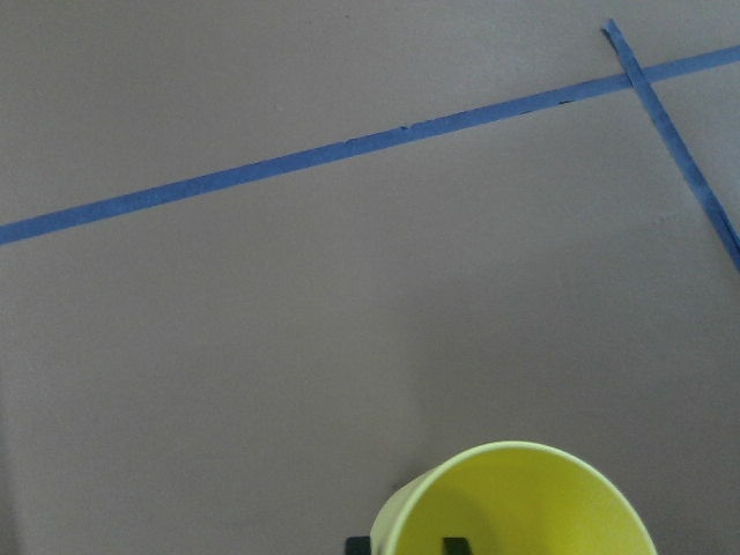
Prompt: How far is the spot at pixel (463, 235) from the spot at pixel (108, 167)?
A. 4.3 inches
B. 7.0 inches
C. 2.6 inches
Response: B. 7.0 inches

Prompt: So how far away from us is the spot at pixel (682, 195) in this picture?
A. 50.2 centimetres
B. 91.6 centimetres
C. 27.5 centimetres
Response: C. 27.5 centimetres

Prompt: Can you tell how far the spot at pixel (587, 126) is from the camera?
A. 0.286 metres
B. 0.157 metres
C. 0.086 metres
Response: A. 0.286 metres

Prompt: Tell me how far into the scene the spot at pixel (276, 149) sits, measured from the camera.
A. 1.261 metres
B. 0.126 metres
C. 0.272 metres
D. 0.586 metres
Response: C. 0.272 metres

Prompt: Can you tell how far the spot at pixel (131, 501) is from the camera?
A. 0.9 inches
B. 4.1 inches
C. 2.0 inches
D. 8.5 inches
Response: D. 8.5 inches

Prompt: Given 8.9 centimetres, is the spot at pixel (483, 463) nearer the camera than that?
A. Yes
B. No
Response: B. No

